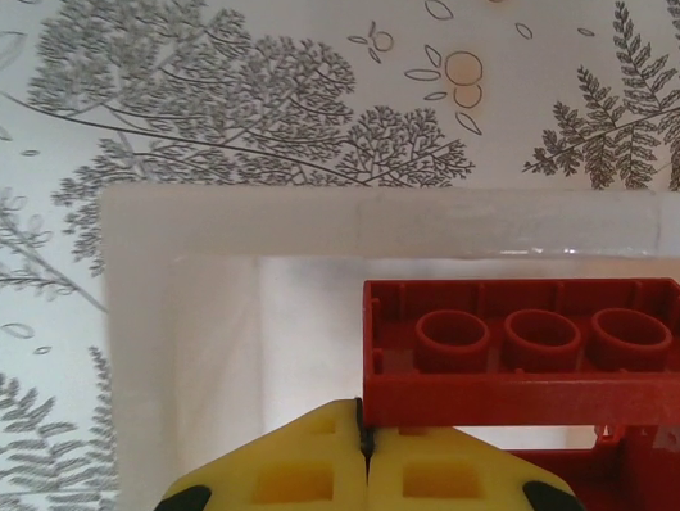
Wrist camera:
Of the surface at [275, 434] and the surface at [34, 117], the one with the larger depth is the surface at [34, 117].
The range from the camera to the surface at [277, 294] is 0.153 meters.
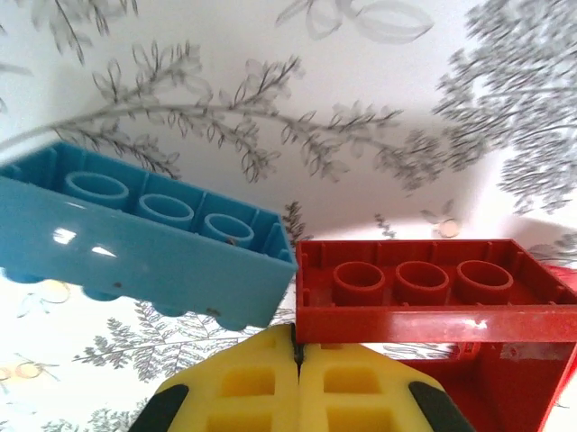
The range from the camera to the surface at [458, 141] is 0.108 meters.
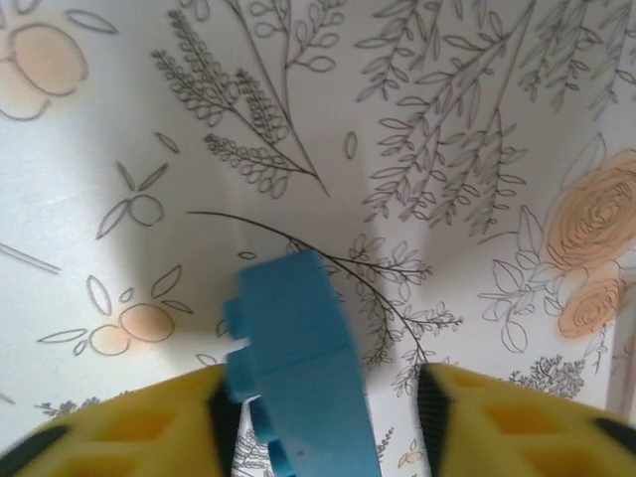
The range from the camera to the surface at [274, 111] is 0.074 meters.
